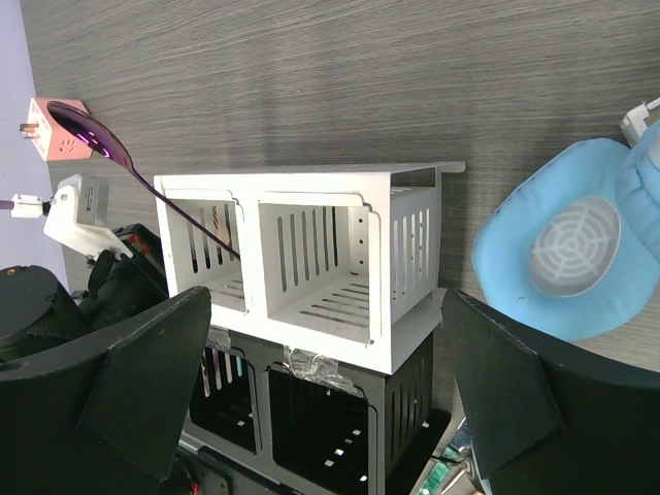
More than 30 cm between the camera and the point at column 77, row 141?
yep

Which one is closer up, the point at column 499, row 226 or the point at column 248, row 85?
The point at column 499, row 226 is closer.

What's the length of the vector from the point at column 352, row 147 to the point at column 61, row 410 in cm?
Straight line: 30.7 cm.

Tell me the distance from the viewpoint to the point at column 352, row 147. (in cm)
Around 34.7 cm.

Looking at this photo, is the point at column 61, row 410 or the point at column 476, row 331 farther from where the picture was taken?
It's the point at column 476, row 331.

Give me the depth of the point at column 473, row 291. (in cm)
Maybe 31.5 cm.

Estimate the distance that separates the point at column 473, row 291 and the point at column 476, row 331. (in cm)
Estimated: 21.3 cm.

